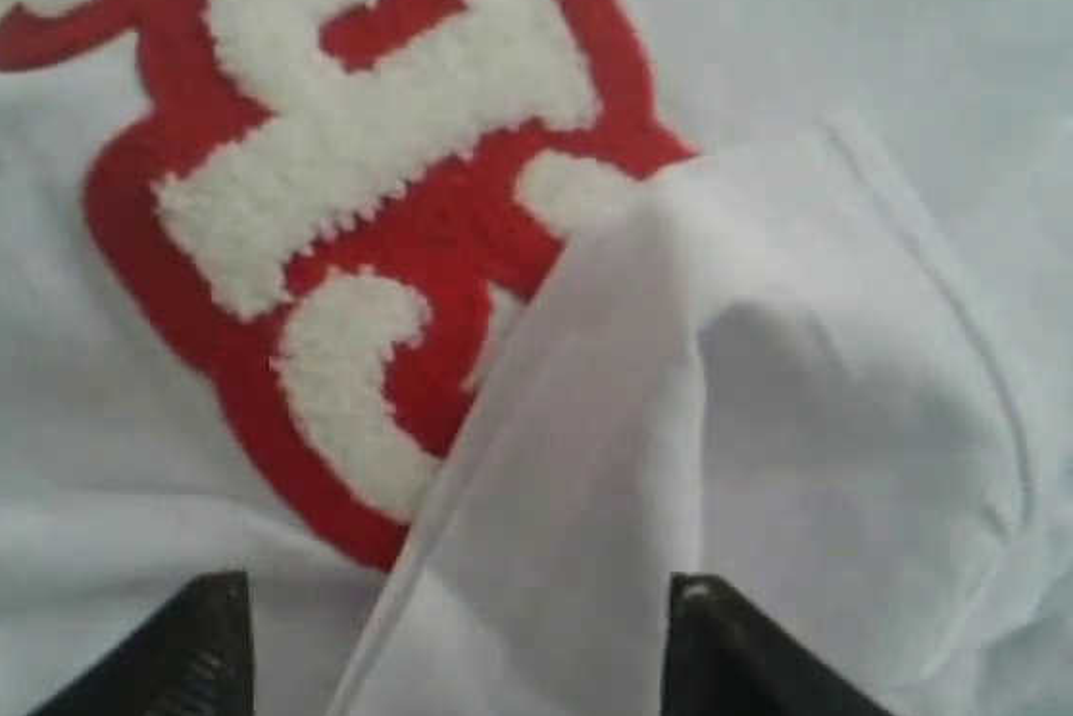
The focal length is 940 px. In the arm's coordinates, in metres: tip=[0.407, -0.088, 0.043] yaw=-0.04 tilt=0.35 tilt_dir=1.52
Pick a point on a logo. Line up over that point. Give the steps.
Logo: pixel (364, 185)
Where the gripper would land: (462, 578)
Gap right in the picture ≈ -0.015 m
Gap up in the picture ≈ 0.062 m
Picture right, in the arm's axes = (cos(yaw), sin(yaw)) = (cos(-0.04), sin(-0.04)) = (0.999, -0.040)
Picture up, in the arm's axes = (-sin(yaw), cos(yaw)) = (0.040, 0.999)
Move = gap right × picture right + gap up × picture up = -0.015 × (0.999, -0.040) + 0.062 × (0.040, 0.999) = (-0.013, 0.063) m
New position = tip + move = (0.407, -0.088) + (-0.013, 0.063) = (0.394, -0.025) m
Distance to move = √((-0.013)² + 0.063²) = 0.064 m
Lined up before moving (within 0.02 m)? 0.064 ≥ 0.02, so no
